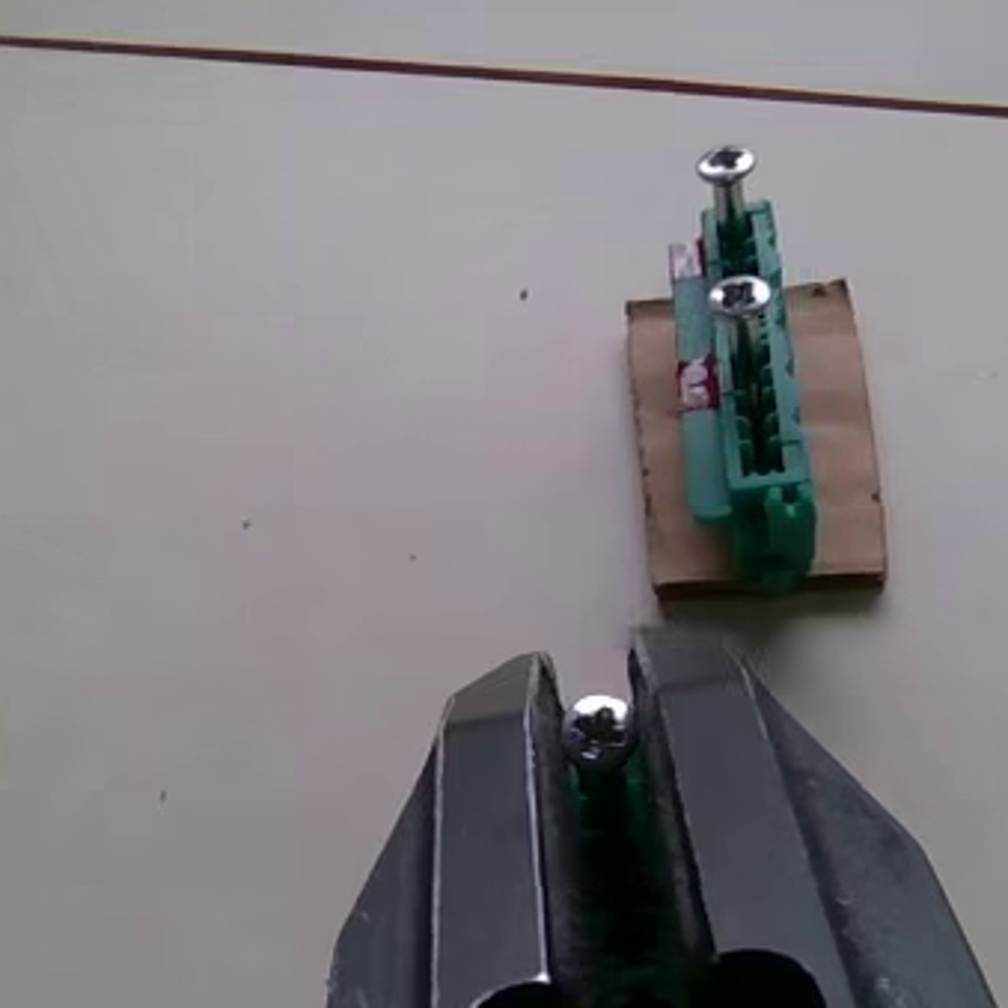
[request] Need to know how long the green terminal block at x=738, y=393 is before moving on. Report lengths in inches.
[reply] 1.9
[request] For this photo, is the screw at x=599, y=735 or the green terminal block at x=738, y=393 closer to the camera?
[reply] screw
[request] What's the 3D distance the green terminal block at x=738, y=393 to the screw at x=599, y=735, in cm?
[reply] 4.6
